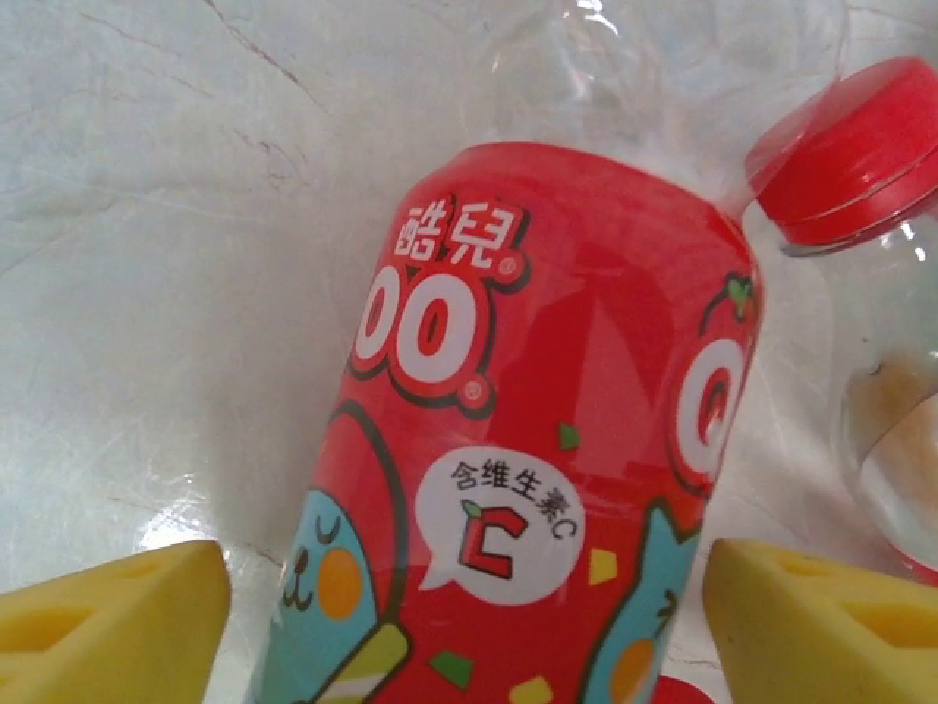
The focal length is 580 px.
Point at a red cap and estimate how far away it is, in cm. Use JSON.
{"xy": [858, 147], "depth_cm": 8.7}
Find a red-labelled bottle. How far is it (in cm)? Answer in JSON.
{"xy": [528, 440], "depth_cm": 6.9}
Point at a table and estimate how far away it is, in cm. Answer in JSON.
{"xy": [147, 294], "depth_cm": 11.6}
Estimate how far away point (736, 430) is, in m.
0.137
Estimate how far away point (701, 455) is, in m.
0.077
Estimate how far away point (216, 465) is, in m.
0.121
